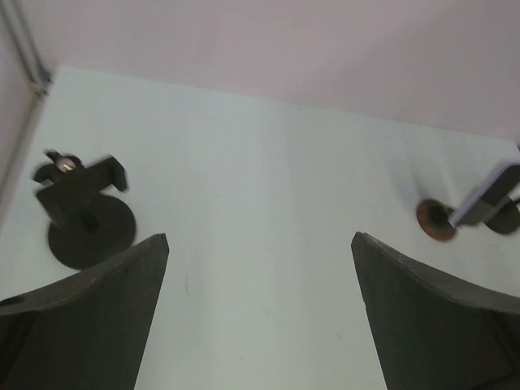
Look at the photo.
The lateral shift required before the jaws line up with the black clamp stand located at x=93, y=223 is 22.6 cm left.
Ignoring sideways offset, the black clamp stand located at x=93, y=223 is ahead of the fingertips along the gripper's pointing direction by 16.2 cm.
